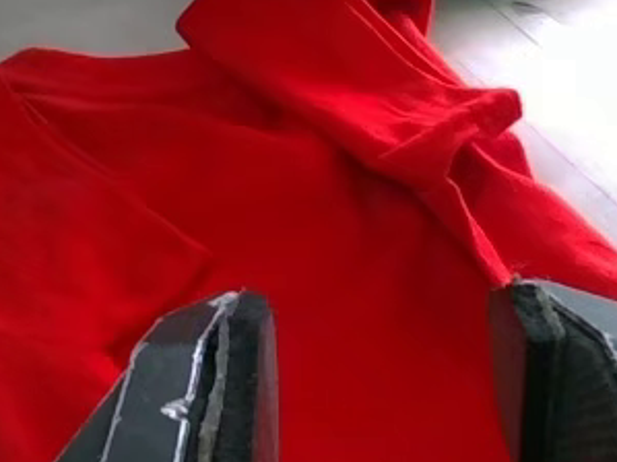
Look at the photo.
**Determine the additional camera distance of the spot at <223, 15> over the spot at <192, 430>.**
About 21.0 cm.

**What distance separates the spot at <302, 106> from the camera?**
About 25.8 cm.

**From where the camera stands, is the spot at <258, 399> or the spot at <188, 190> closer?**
The spot at <258, 399>.

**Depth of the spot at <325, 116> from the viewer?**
About 26.4 cm.

